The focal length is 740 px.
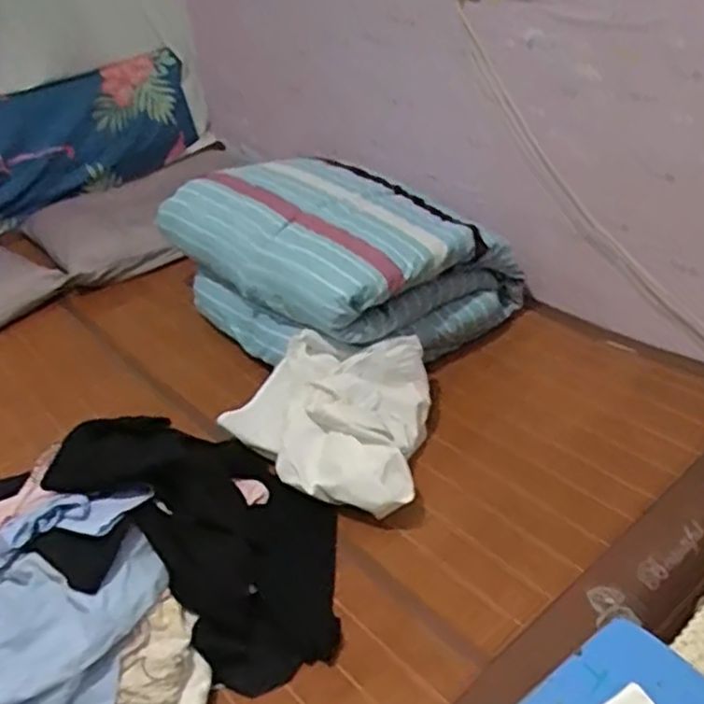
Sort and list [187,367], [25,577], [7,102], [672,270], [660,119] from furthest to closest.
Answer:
[7,102]
[187,367]
[672,270]
[660,119]
[25,577]

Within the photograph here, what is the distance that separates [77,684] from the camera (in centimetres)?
89.1

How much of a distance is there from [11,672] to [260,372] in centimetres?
77.4

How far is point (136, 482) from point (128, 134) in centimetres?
152.4

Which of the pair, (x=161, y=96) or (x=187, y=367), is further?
(x=161, y=96)

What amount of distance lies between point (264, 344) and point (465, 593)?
2.266 ft

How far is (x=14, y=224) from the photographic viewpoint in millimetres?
2162

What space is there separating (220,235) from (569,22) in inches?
30.23

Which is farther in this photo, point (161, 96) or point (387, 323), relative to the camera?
point (161, 96)

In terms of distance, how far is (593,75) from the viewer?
1.331 metres

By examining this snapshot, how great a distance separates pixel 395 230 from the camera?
1427 millimetres

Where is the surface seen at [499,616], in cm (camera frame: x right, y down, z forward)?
(20.7, 37.1, 103.2)

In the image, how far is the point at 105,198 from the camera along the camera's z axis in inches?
89.78

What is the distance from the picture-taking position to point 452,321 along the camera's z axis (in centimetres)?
146.4

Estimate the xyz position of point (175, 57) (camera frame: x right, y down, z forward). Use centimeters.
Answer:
(-54.2, -90.2, 225.5)

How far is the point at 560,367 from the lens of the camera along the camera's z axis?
1.469 meters

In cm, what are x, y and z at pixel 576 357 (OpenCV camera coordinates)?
(46.2, 1.1, 151.7)

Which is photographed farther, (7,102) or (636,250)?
(7,102)

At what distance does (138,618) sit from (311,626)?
0.235 metres

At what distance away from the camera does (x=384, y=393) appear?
1296 millimetres

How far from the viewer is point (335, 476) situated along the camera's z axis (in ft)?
3.930

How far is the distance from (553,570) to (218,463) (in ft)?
1.842

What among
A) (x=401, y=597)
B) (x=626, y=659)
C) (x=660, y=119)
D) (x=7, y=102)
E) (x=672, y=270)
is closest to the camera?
(x=626, y=659)
